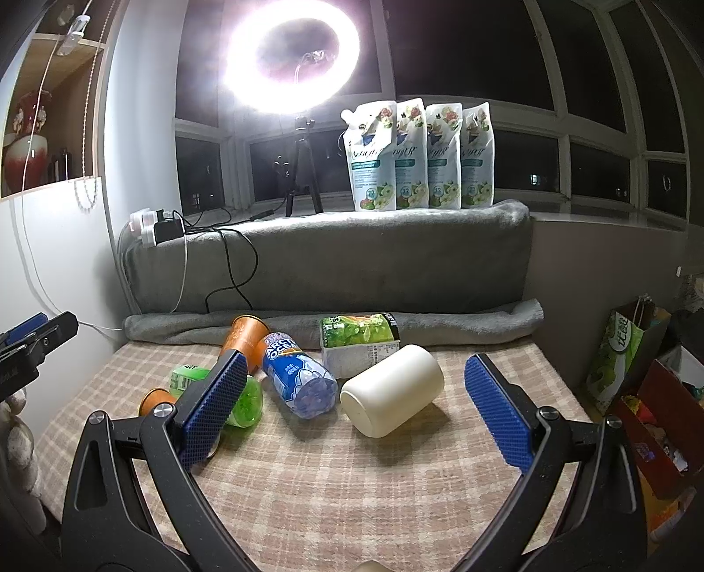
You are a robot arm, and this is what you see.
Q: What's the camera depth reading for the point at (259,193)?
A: 118.3 cm
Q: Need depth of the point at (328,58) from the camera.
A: 41.0 cm
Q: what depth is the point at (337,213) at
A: 43.8 cm
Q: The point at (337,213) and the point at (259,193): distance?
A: 90.4 cm
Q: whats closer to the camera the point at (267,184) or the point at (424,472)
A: the point at (424,472)
